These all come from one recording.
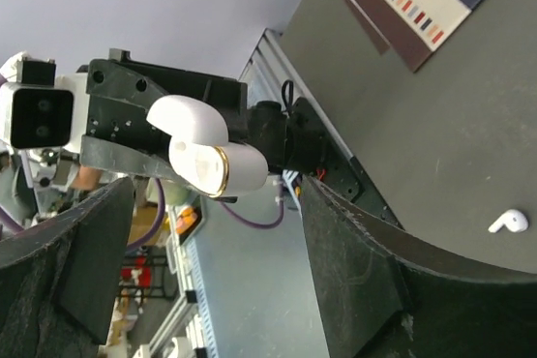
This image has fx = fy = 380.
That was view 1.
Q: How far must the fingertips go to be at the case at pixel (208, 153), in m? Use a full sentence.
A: The gap between the jaw tips and the case at pixel (208, 153) is about 0.016 meters.
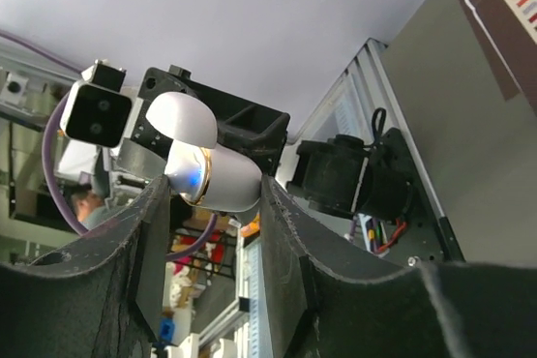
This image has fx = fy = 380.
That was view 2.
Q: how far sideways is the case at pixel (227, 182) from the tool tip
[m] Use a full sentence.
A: The horizontal offset in the image from the tool tip to the case at pixel (227, 182) is 0.004 meters right.
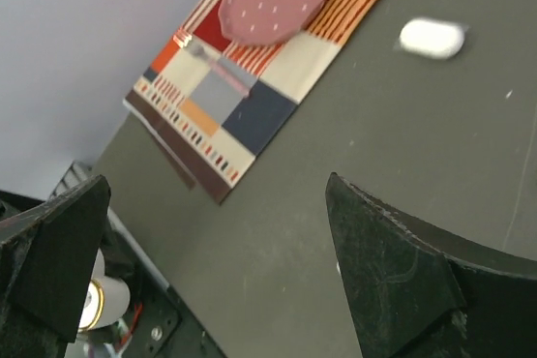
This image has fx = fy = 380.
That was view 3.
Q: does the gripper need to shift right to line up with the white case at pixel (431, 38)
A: Yes.
